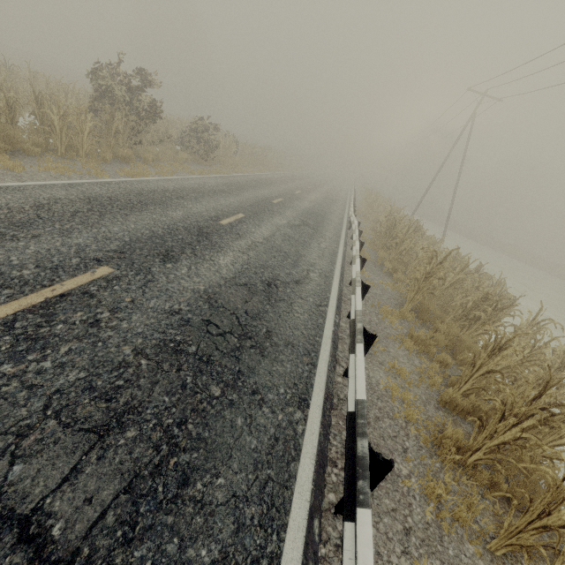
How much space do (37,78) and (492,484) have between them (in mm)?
23304

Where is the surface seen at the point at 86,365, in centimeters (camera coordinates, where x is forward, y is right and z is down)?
(287, -199, 85)

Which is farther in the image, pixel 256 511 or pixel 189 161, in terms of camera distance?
pixel 189 161

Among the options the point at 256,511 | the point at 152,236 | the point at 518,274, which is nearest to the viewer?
the point at 256,511

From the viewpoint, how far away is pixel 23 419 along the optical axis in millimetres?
2277

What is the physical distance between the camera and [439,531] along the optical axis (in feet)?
9.71

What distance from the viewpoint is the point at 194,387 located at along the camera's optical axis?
124 inches

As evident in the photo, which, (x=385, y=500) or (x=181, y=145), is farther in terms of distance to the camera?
(x=181, y=145)

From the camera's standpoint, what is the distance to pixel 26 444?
2.15 m

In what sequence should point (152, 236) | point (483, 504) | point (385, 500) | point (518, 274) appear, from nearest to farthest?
point (385, 500) → point (483, 504) → point (152, 236) → point (518, 274)

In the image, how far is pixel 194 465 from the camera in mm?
2479

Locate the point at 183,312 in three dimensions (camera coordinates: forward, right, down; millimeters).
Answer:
(4121, -1449, 444)

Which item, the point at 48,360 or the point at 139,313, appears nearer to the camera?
the point at 48,360

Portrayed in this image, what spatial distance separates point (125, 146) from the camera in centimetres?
1186

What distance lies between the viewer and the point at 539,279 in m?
33.9

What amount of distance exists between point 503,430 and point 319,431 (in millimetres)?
2238

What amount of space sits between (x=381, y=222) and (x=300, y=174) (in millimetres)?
22829

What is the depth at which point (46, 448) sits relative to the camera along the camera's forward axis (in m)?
2.17

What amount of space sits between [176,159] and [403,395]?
15.1 meters

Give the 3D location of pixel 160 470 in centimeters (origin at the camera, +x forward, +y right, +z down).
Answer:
(234, -101, 156)

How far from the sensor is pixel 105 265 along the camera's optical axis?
443 centimetres
